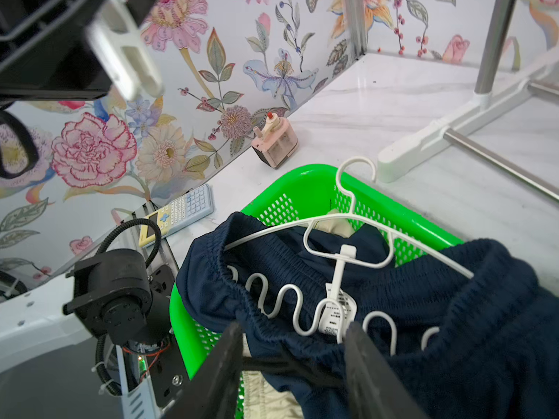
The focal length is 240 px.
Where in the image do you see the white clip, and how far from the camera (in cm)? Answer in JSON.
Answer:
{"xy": [128, 65], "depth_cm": 12.1}

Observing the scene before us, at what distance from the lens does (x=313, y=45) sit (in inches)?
25.79

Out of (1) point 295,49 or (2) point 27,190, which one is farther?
(1) point 295,49

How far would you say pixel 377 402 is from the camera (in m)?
0.06

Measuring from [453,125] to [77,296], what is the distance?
556 mm

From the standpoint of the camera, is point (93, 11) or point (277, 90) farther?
point (277, 90)

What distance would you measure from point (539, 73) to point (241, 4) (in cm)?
57.2

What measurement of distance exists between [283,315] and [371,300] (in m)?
0.08

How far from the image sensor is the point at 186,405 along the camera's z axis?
62 millimetres

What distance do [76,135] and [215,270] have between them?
446mm

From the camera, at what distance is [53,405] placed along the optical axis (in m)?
0.39

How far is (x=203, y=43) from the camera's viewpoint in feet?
1.70

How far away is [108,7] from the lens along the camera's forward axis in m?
0.12

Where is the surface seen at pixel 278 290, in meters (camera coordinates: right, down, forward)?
(0.000, 0.072, 0.239)

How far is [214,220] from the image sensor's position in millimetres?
496

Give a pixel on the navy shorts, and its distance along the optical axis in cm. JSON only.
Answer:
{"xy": [479, 321], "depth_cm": 14.8}

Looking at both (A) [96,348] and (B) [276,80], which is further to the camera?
(B) [276,80]

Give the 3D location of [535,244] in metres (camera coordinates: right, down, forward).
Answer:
(0.304, 0.039, 0.274)

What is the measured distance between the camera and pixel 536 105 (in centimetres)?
37.7
